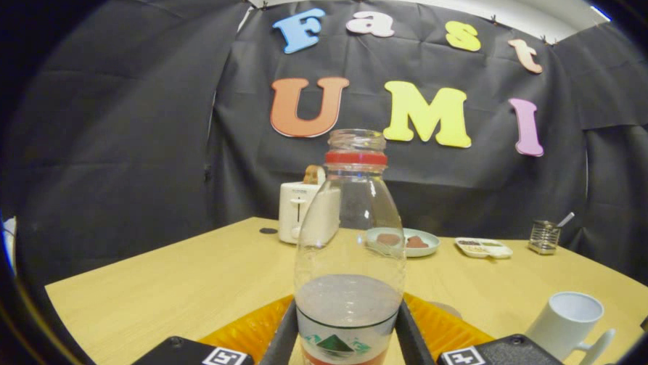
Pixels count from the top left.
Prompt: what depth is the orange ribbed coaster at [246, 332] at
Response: About 3.5 inches.

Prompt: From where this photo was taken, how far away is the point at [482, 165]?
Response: About 29.7 inches.

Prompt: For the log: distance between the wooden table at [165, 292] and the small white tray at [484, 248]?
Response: About 28.1 inches.

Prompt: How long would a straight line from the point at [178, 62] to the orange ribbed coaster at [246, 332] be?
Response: About 42.2 inches.

